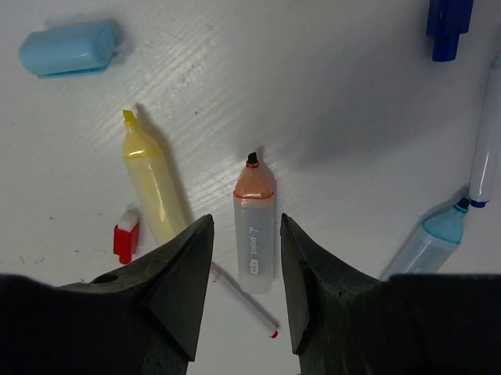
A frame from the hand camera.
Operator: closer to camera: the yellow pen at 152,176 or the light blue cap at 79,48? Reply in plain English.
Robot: Measured from the camera, the closer of the yellow pen at 152,176 and the light blue cap at 79,48 is the light blue cap.
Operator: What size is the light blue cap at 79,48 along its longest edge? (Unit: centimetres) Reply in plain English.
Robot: The overall length of the light blue cap at 79,48 works out to 4.3 cm.
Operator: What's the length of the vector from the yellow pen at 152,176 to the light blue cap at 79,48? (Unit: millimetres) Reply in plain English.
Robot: The vector from the yellow pen at 152,176 to the light blue cap at 79,48 has a length of 72 mm.
